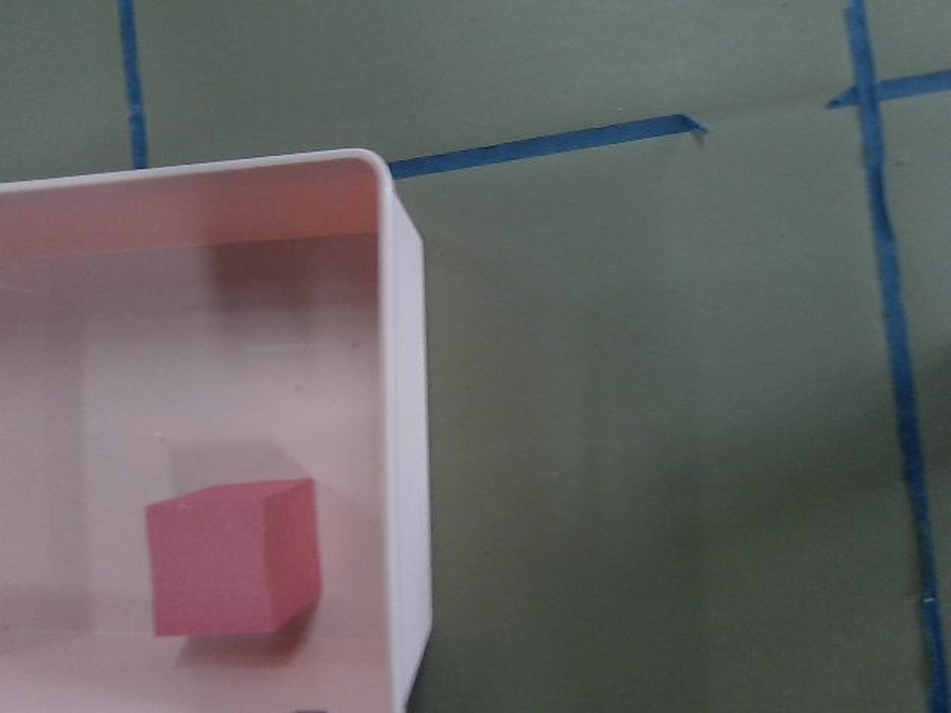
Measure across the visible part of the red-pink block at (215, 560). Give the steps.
Physical size: about 8.1 cm
Endpoints: (151, 565), (317, 553)
Size in pixels = sqrt((317 - 151)^2 + (565 - 553)^2) = 166 px
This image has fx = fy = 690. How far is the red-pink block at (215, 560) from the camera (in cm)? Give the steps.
Distance = focal length * physical size / size in pixels = 690 * 8.1 / 166 = 33.7 cm
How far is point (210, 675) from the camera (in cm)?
35.5
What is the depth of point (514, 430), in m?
0.368
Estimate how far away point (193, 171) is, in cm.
28.4
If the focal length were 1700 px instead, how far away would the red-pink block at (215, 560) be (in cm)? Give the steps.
Distance = focal length * physical size / size in pixels = 1700 * 8.1 / 166 = 83.0 cm
